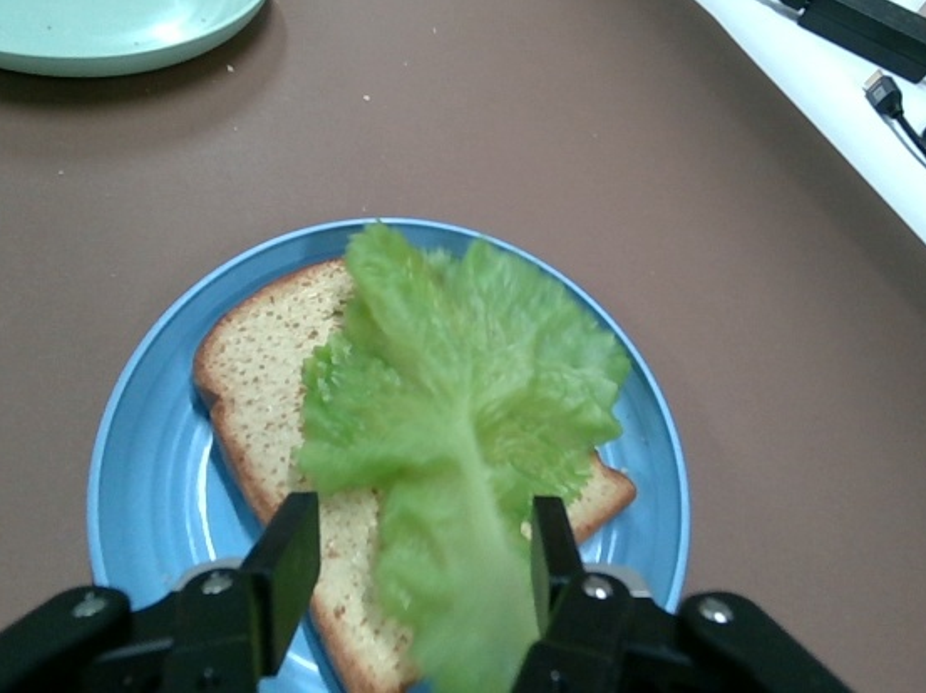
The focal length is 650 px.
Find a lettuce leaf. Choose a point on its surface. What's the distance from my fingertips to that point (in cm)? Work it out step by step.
Where the fingertips would meet: pixel (428, 529), depth: about 16.4 cm
Lettuce leaf: pixel (459, 390), depth: about 20.5 cm
Forward = object depth - fingertip depth = 20.5 - 16.4 = 4.1 cm
Right of the fingertips: about 0.7 cm
Down from the fingertips: about -2.9 cm
Total distance = sqrt(forward^2 + right^2 + down^2) = sqrt(4.1^2 + 0.7^2 + (-2.9)^2) = 5.1 cm
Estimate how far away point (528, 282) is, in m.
0.254
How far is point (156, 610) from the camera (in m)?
0.115
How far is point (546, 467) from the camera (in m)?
0.215
